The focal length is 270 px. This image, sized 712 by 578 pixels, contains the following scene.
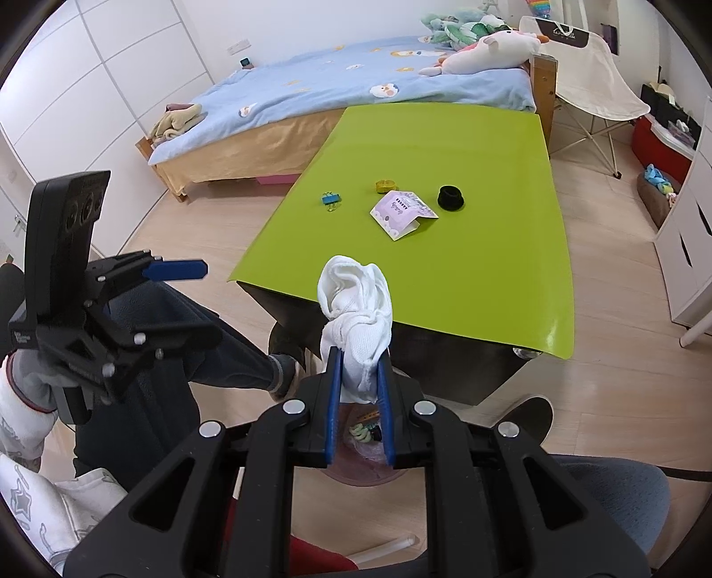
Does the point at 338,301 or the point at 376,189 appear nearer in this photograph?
the point at 338,301

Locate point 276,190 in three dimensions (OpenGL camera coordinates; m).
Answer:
(-0.374, 0.464, -1.197)

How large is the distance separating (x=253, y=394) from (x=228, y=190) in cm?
116.8

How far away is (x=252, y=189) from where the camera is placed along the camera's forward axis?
126.5 centimetres

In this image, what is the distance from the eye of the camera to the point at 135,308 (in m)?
0.243

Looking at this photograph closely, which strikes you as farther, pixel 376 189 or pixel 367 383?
pixel 376 189

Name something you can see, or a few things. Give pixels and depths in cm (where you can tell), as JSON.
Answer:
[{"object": "folding chair", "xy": [596, 84]}, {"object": "crumpled white tissue wad", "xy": [356, 307], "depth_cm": 13.4}]

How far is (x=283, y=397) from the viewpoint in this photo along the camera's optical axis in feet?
1.907

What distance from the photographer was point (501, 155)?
390 mm

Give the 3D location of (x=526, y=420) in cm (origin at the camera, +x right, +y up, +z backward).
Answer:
(35.6, -27.7, -44.2)

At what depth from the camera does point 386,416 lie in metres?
0.077

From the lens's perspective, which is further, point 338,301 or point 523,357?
point 523,357

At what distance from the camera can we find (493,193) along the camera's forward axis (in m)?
0.347

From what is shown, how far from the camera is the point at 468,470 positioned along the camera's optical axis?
0.050 metres

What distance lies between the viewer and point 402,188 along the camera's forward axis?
39.1 centimetres

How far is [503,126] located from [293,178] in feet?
3.009

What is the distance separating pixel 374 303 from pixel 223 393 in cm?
76.0

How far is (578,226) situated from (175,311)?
1.101m
